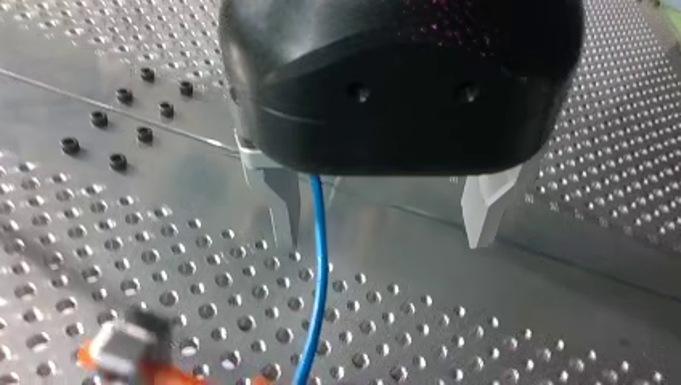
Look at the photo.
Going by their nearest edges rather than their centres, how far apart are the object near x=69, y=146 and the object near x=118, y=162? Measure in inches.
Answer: ~0.8 in.
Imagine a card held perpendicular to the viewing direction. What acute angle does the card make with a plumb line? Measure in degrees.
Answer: ~43 degrees.
